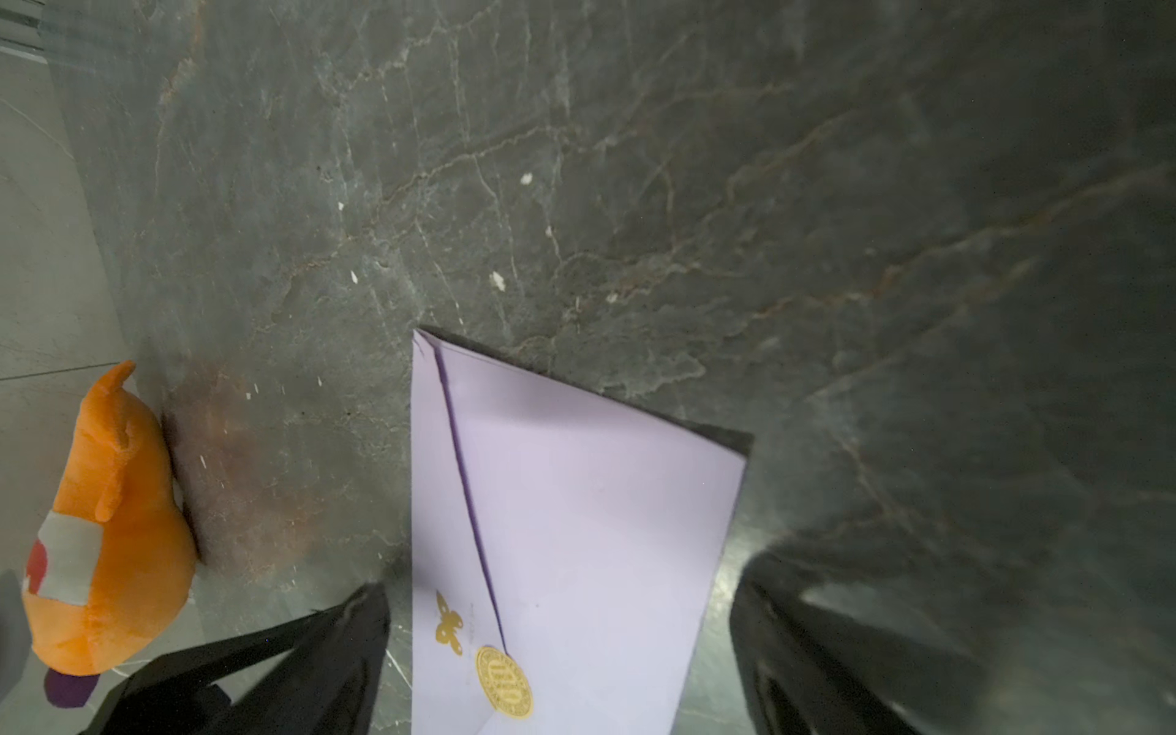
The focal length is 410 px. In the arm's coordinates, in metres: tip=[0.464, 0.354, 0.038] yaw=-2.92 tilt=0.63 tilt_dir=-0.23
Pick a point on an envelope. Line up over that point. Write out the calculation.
Envelope: at (573, 501)
Spot straight below the gripper: (613, 551)
Offset right in the image ≈ -0.012 m
Offset up in the image ≈ 0.011 m
Image right, in the arm's axes = (cos(yaw), sin(yaw)) = (cos(-2.92), sin(-2.92)) = (-0.976, -0.220)
Image up, in the arm's axes = (-sin(yaw), cos(yaw)) = (0.220, -0.976)
Move = offset right × image right + offset up × image up = -0.012 × (-0.976, -0.220) + 0.011 × (0.220, -0.976) = (0.014, -0.008) m
Target = tip + move = (0.464, 0.354) + (0.014, -0.008) = (0.478, 0.346) m
Length of the move = √(0.014² + (-0.008)²) = 0.016 m
Already lined up (within 0.02 m)? 0.016 < 0.02, so yes
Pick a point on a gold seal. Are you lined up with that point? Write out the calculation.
Gold seal: at (500, 675)
Spot straight below the gripper: (613, 551)
Offset right in the image ≈ -0.046 m
Offset up in the image ≈ -0.066 m
Image right, in the arm's axes = (cos(yaw), sin(yaw)) = (cos(-2.92), sin(-2.92)) = (-0.976, -0.220)
Image up, in the arm's axes = (-sin(yaw), cos(yaw)) = (0.220, -0.976)
Move = offset right × image right + offset up × image up = -0.046 × (-0.976, -0.220) + (-0.066) × (0.220, -0.976) = (0.030, 0.075) m
Target = tip + move = (0.464, 0.354) + (0.030, 0.075) = (0.494, 0.429) m
Length of the move = √(0.030² + 0.075²) = 0.081 m
Lined up (within 0.02 m)? 0.081 ≥ 0.02, so no
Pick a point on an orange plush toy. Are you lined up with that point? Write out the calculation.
Orange plush toy: at (112, 560)
Spot straight below the gripper: (613, 551)
Offset right in the image ≈ -0.382 m
Offset up in the image ≈ -0.122 m
Image right, in the arm's axes = (cos(yaw), sin(yaw)) = (cos(-2.92), sin(-2.92)) = (-0.976, -0.220)
Image up, in the arm's axes = (-sin(yaw), cos(yaw)) = (0.220, -0.976)
Move = offset right × image right + offset up × image up = -0.382 × (-0.976, -0.220) + (-0.122) × (0.220, -0.976) = (0.346, 0.203) m
Target = tip + move = (0.464, 0.354) + (0.346, 0.203) = (0.810, 0.557) m
Length of the move = √(0.346² + 0.203²) = 0.401 m
Lined up (within 0.02 m)? 0.401 ≥ 0.02, so no
